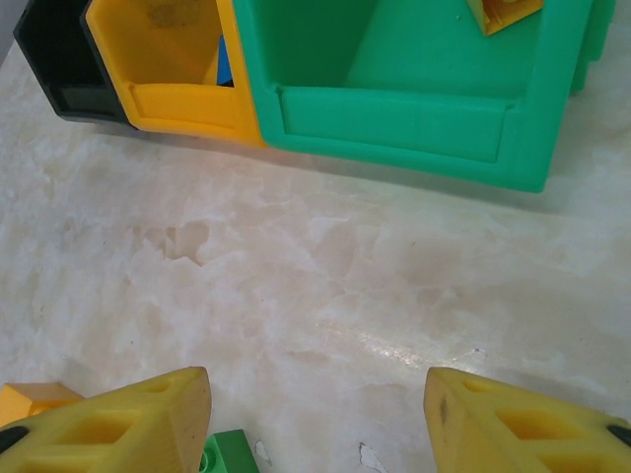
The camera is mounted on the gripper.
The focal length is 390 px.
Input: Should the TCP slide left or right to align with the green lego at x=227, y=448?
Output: Going by the photo, left.
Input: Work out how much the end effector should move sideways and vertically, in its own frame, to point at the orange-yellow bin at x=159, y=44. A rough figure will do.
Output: It's 4 inches left and 3 inches up.
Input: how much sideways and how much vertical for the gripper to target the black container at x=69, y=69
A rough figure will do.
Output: Translate 8 inches left and 2 inches up.
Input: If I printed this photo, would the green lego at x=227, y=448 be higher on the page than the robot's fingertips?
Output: Nope.
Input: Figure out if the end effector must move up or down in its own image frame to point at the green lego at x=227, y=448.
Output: Direction: down.
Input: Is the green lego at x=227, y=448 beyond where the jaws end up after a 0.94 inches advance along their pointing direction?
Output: Yep
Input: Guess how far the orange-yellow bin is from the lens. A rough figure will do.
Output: Its depth is about 10 inches.
